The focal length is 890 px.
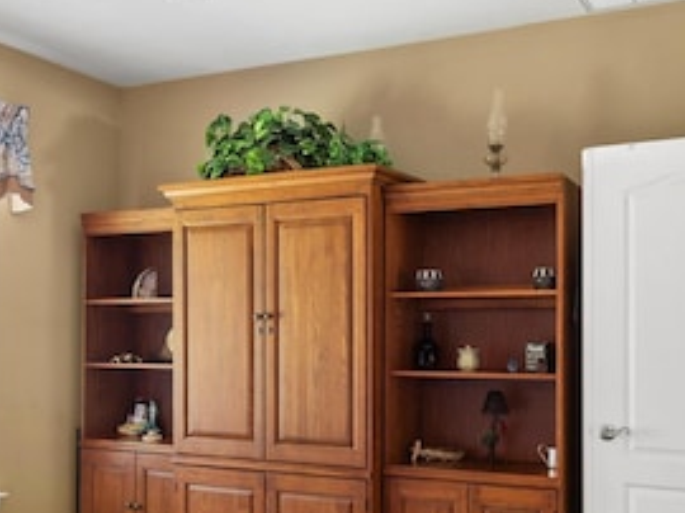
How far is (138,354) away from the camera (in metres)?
5.03

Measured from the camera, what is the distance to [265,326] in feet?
13.2

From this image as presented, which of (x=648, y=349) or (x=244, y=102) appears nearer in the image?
(x=648, y=349)

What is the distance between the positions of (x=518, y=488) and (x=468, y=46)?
2.09 meters

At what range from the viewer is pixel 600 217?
356 cm

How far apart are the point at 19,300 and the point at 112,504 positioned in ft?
3.73

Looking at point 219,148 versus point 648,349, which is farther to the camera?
point 219,148

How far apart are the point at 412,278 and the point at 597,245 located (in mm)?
918

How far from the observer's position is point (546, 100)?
4163 mm

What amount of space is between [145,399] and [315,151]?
1.80 metres

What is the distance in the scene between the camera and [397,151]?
14.7ft

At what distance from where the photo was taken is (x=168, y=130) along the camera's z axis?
5107mm

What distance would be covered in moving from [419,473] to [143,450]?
1.52 metres

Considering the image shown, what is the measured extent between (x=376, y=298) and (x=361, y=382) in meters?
0.36

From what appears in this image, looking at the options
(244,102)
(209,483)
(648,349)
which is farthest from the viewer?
(244,102)

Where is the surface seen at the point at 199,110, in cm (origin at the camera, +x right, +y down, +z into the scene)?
(-80, -80, 502)

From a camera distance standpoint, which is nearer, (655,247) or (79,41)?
(655,247)

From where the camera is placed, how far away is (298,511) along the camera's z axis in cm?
388

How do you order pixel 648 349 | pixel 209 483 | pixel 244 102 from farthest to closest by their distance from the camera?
pixel 244 102 > pixel 209 483 > pixel 648 349

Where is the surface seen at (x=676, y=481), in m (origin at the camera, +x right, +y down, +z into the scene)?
(1.26, 0.85, 3.34)

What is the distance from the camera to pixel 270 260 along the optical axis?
13.2 ft

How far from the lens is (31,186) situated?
4.45 meters

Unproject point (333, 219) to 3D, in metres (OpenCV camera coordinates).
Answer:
(-0.04, -0.15, 3.90)
